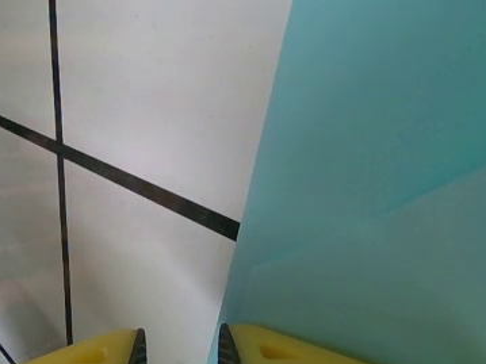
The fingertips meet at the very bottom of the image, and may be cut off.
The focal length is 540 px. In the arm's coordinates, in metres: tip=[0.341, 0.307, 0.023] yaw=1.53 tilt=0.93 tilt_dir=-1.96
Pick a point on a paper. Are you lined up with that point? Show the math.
Paper: pixel (431, 125)
Where the gripper would land, going straight down: (237, 331)
Gap right in the image ≈ 0.035 m
Gap up in the image ≈ 0.042 m
Image right, in the arm's axes = (cos(yaw), sin(yaw)) = (cos(1.53), sin(1.53)) = (0.041, 0.999)
Image up, in the arm's axes = (-sin(yaw), cos(yaw)) = (-0.999, 0.041)
Move = gap right · image right + gap up · image up = 0.035 · (0.041, 0.999) + 0.042 · (-0.999, 0.041) = (-0.041, 0.037) m
New position = tip + move = (0.341, 0.307) + (-0.041, 0.037) = (0.300, 0.344) m
Length of the move = √((-0.041)² + 0.037²) = 0.055 m
Lined up (within 0.02 m)? 0.055 ≥ 0.02, so no
